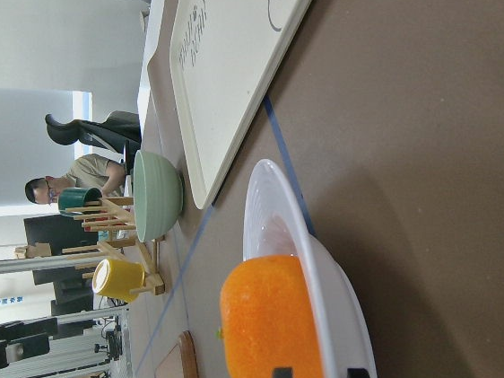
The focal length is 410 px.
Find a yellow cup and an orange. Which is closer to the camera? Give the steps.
Yellow cup: pixel (116, 276), depth ≈ 74.1 cm
Orange: pixel (269, 332), depth ≈ 18.5 cm
Comparison: 18.5 < 74.1
Closer: orange
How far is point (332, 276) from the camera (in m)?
0.187
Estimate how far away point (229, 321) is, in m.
0.198
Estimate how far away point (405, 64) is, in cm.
19.3
